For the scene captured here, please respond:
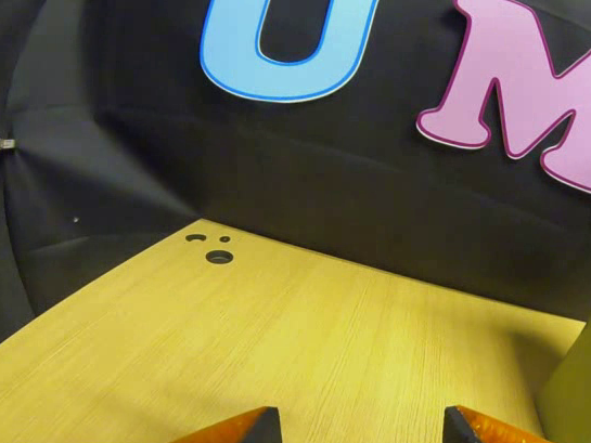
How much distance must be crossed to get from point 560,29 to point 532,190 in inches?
12.77

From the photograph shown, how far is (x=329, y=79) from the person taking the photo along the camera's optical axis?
20.41 inches

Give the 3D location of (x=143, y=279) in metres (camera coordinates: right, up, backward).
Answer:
(-0.277, -0.109, -0.579)

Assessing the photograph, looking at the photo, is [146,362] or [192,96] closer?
[146,362]

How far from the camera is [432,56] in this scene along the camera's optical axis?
45.3 cm

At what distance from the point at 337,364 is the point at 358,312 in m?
0.146

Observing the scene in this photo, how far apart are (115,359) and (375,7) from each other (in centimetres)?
68.6

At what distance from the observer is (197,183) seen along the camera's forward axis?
72.9 cm

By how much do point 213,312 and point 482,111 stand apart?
1.811 ft

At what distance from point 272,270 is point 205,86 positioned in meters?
0.422

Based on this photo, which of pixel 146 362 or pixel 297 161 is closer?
pixel 146 362

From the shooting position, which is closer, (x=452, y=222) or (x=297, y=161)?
(x=452, y=222)

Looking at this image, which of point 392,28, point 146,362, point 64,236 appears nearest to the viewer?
point 146,362

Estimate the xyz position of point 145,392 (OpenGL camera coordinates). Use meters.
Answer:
(-0.193, -0.222, -0.347)

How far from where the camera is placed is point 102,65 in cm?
62.3

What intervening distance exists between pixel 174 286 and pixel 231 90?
1.303 feet

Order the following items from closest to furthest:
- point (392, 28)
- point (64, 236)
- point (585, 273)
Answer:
point (392, 28) → point (585, 273) → point (64, 236)

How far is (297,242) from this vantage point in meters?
0.735

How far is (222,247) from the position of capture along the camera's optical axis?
2.418ft

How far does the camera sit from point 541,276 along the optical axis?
542 millimetres

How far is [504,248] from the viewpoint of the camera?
0.552m

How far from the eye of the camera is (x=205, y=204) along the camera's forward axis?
757mm

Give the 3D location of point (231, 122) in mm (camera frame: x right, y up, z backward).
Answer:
(-123, 208, -619)
